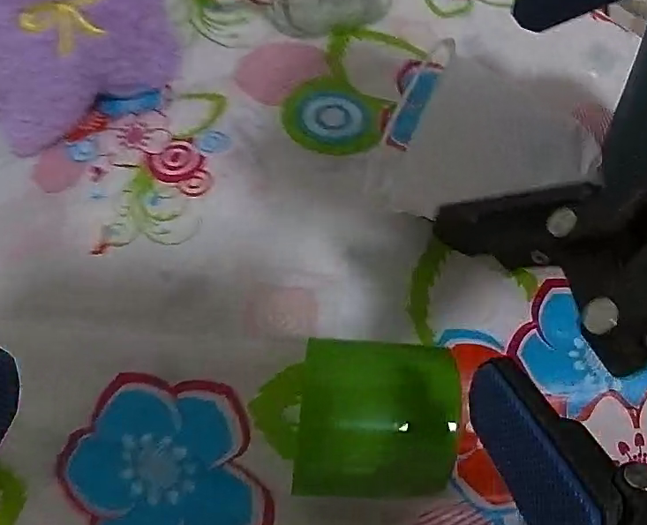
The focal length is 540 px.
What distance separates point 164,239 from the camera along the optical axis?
23.3 centimetres

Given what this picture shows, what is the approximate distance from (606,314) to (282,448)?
12.1cm

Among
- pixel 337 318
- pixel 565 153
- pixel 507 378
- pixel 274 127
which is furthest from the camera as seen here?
pixel 274 127

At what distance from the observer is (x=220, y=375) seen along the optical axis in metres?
0.20

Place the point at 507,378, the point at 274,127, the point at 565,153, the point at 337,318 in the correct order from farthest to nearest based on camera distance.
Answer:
the point at 274,127
the point at 337,318
the point at 565,153
the point at 507,378

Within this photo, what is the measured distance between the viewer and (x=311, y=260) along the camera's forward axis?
22.5cm

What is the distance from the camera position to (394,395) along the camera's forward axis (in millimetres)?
148

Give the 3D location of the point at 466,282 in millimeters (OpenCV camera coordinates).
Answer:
(59, 9, 218)

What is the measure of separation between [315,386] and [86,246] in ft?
0.46

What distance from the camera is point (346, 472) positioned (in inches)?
5.70

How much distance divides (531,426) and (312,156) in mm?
188

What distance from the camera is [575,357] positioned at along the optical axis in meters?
0.20

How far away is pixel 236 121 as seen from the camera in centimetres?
27.1

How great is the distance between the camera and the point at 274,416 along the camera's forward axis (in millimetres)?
192

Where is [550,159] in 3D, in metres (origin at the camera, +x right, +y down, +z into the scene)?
(0.080, -0.034, 0.176)

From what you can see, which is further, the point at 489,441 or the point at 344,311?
the point at 344,311

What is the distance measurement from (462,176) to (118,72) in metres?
0.19

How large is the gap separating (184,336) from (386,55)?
0.644 ft

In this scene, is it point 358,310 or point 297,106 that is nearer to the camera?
point 358,310

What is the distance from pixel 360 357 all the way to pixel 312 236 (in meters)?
0.09

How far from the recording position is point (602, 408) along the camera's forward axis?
18.6 centimetres

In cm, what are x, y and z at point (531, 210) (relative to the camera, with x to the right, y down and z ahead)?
(5.1, -1.1, 12.6)

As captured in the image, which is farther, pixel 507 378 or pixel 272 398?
pixel 272 398
